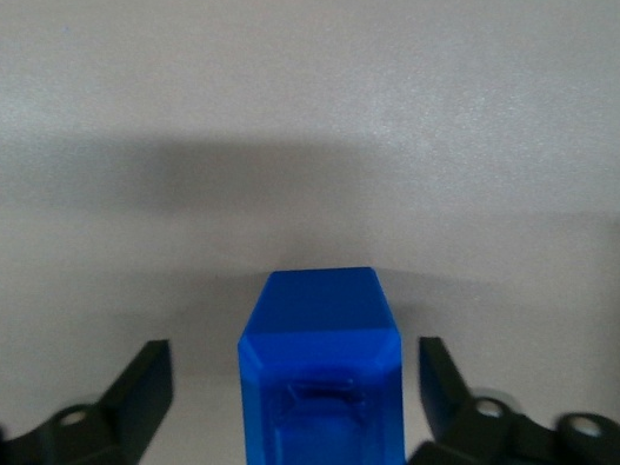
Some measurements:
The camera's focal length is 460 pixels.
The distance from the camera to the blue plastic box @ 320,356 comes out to 124 millimeters.
